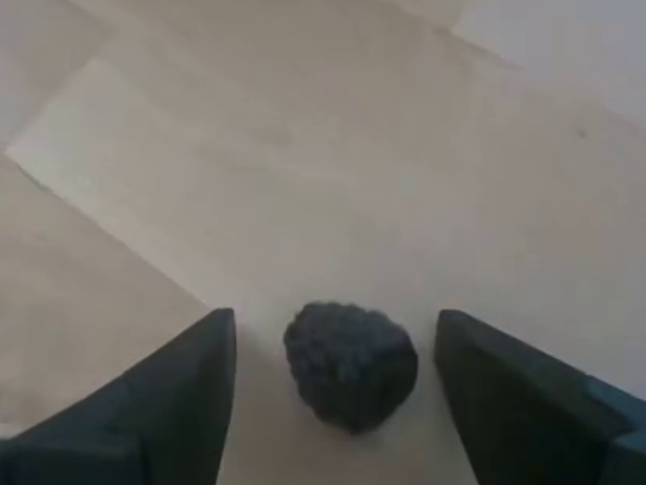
What width must the gripper clear to close on the dark bumpy berry at (350, 362) in cm? Answer: 2.8 centimeters
Depth to the dark bumpy berry at (350, 362), please. (Unit: cm) Answer: 10.0 centimeters
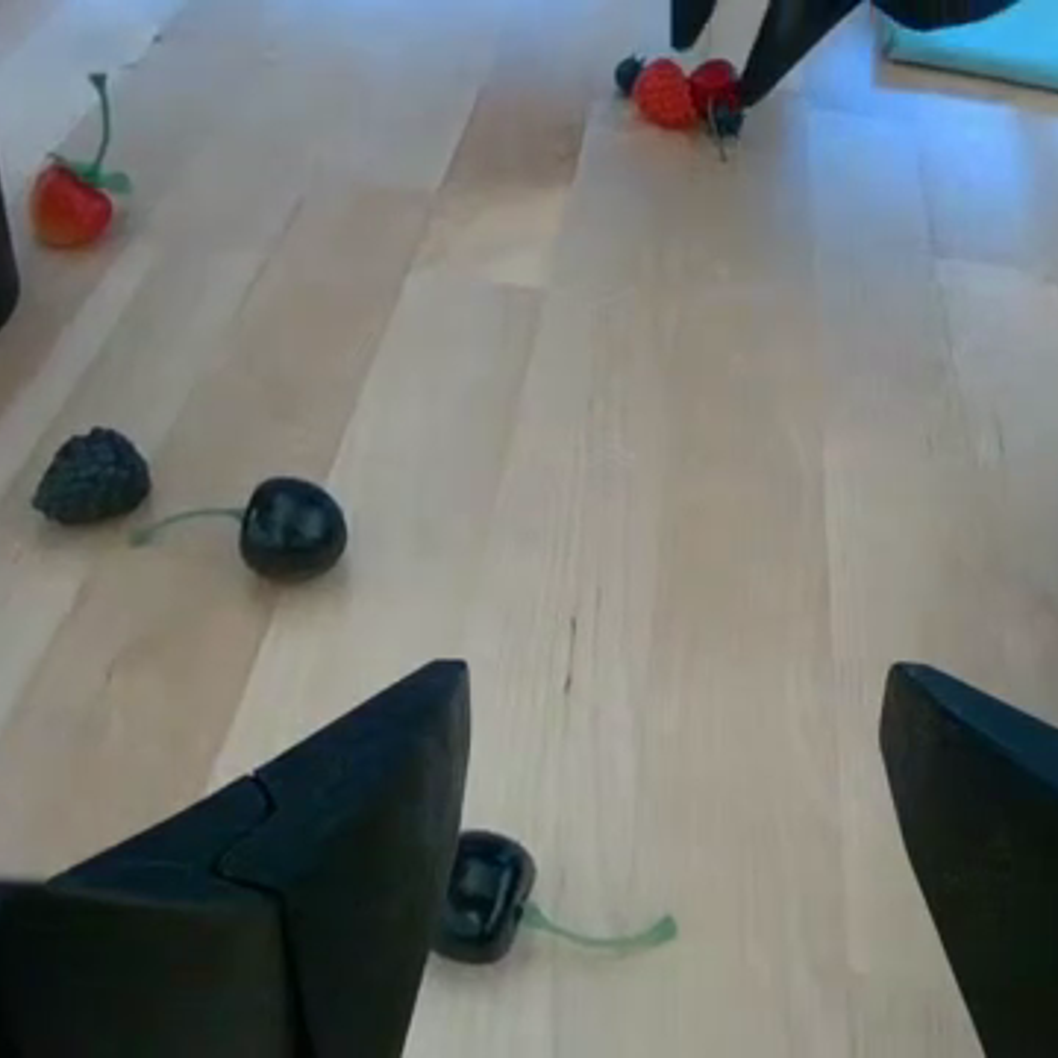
What width must the gripper clear to close on the blackberry at (92, 474) in cm? Answer: 2.7 centimeters
Depth to the blackberry at (92, 474), please. (Unit: cm) Answer: 23.3 centimeters
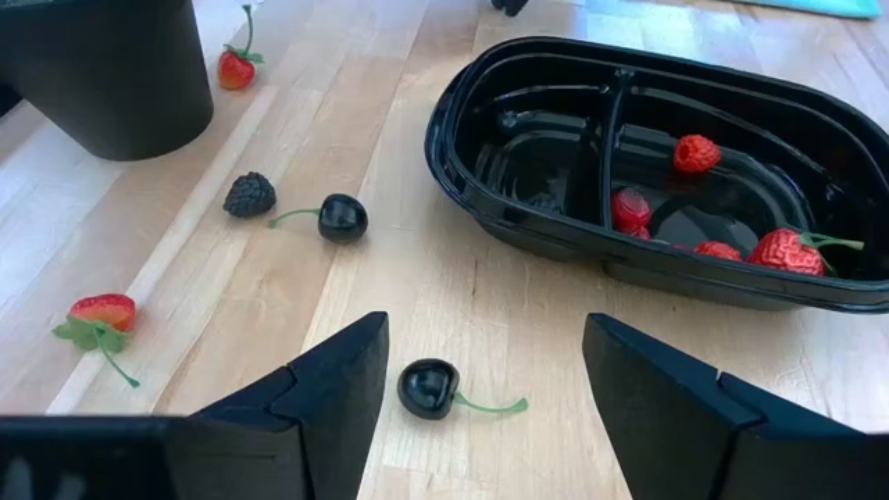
What width must the gripper clear to close on the dark cherry at (427, 386) in cm? Answer: 2.4 centimeters
Depth to the dark cherry at (427, 386), please. (Unit: cm) Answer: 18.0 centimeters
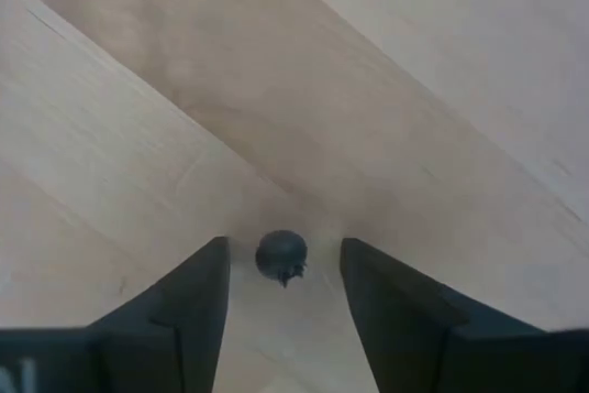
What width must the gripper clear to close on the small dark round berry at (281, 255) in cm? Answer: 1.5 centimeters
Depth to the small dark round berry at (281, 255), please. (Unit: cm) Answer: 10.0 centimeters
